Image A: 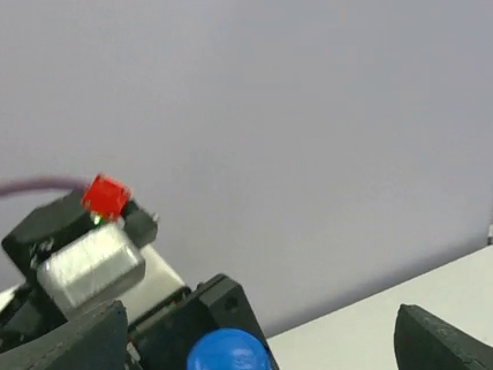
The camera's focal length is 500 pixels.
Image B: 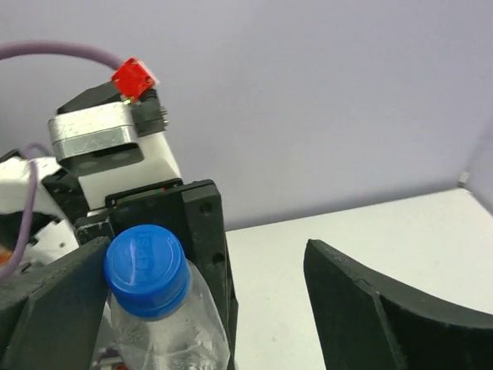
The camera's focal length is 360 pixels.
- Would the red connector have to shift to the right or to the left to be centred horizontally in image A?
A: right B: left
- A
